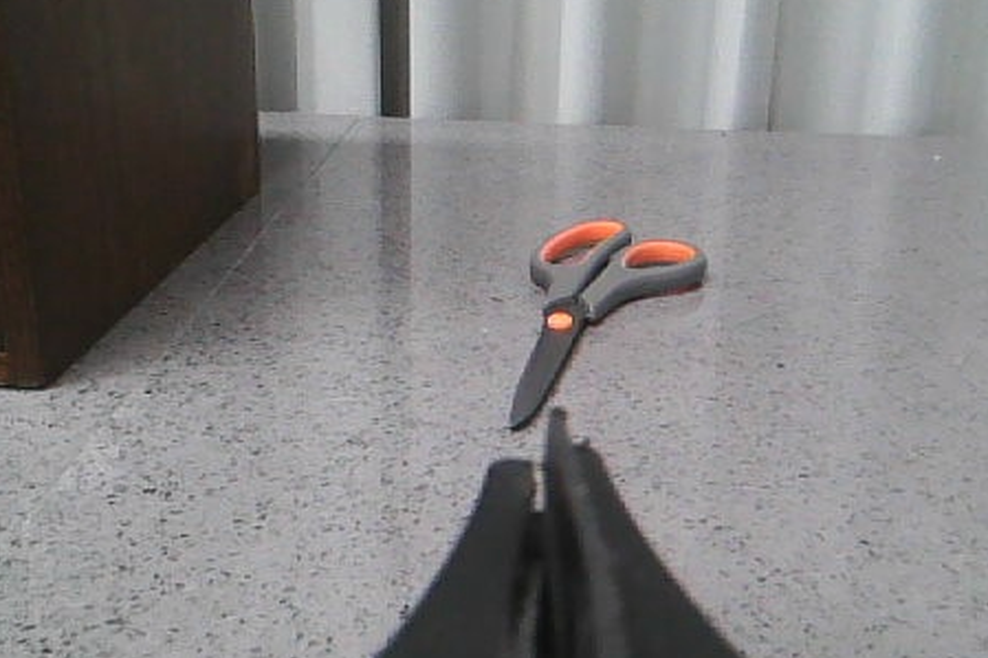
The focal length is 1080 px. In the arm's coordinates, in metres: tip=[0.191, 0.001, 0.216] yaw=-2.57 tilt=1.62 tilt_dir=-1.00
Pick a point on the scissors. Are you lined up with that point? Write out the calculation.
Scissors: pixel (584, 304)
Spot straight below the gripper: below the image
Offset right in the image ≈ 0.015 m
Offset up in the image ≈ 0.323 m
Image right, in the arm's axes = (cos(yaw), sin(yaw)) = (cos(-2.57), sin(-2.57)) = (-0.841, -0.541)
Image up, in the arm's axes = (-sin(yaw), cos(yaw)) = (0.541, -0.841)
Move = offset right × image right + offset up × image up = 0.015 × (-0.841, -0.541) + 0.323 × (0.541, -0.841) = (0.162, -0.280) m
Target = tip + move = (0.191, 0.001) + (0.162, -0.280) = (0.353, -0.279) m
Distance to move = √(0.162² + (-0.280)²) = 0.323 m
Lined up (within 0.02 m)? 0.323 ≥ 0.02, so no
